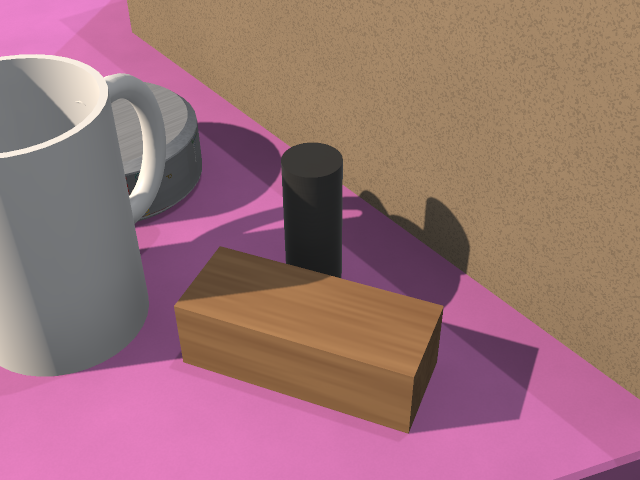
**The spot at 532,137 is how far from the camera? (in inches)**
12.0

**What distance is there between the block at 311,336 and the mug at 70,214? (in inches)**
3.7

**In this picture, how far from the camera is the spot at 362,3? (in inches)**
13.9

